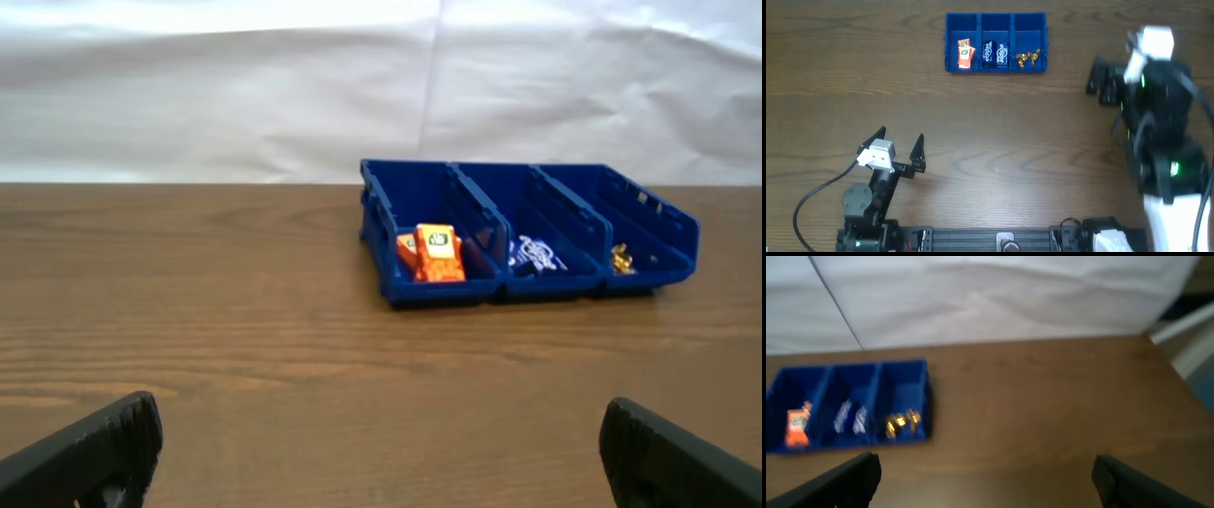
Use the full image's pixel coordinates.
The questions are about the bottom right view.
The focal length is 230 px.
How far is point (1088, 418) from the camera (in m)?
0.508
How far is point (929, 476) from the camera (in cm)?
42.5
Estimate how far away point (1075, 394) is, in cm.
54.5
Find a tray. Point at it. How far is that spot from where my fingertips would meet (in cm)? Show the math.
Where the fingertips would meet: pixel (989, 454), depth ≈ 9.9 cm
Tray: pixel (849, 444), depth ≈ 43.3 cm
Ahead = object depth - fingertip depth = 43.3 - 9.9 = 33.4 cm
Right of the fingertips ≈ -26.5 cm
Down from the fingertips ≈ 8.4 cm
Total distance = √(ahead² + right² + down²) = √(33.4² + (-26.5)² + 8.4²) = 43.5 cm
